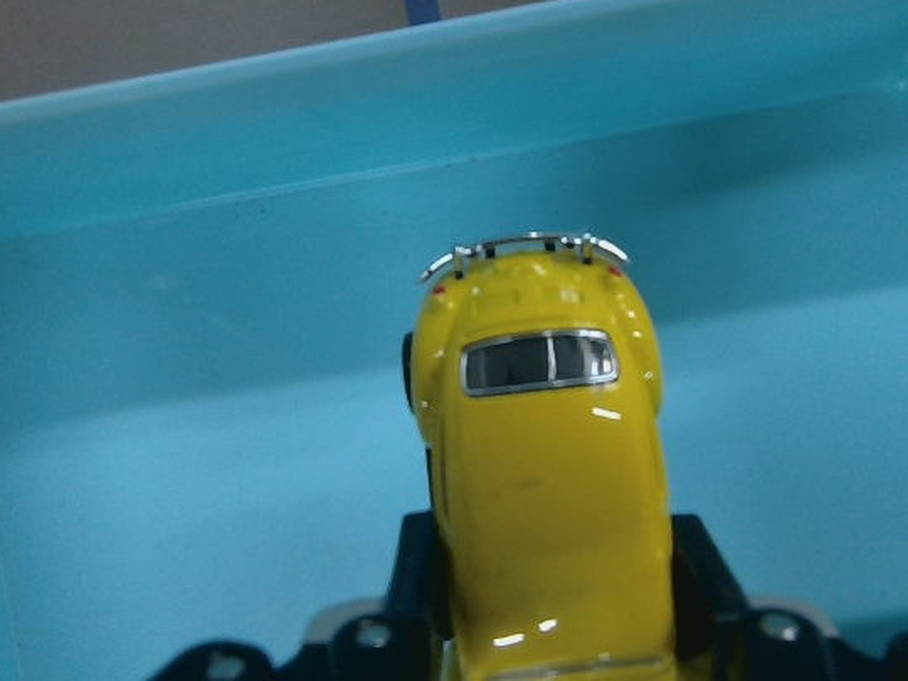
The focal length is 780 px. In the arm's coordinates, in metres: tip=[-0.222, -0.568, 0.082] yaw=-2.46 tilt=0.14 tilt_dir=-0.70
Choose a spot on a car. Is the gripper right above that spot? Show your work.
Car: at (533, 374)
Going straight down, the gripper lands at: (552, 559)
Error right in the image ≈ -0.003 m
Error up in the image ≈ 0.040 m
Image right, in the arm's axes = (cos(yaw), sin(yaw)) = (cos(-2.46), sin(-2.46)) = (-0.777, -0.630)
Image up, in the arm's axes = (-sin(yaw), cos(yaw)) = (0.630, -0.777)
Move = error right × image right + error up × image up = -0.003 × (-0.777, -0.630) + 0.040 × (0.630, -0.777) = (0.028, -0.029) m
New position = tip + move = (-0.222, -0.568) + (0.028, -0.029) = (-0.194, -0.597) m
Distance to move = √(0.028² + (-0.029)²) = 0.040 m
Lined up (within 0.02 m)? 0.040 ≥ 0.02, so no
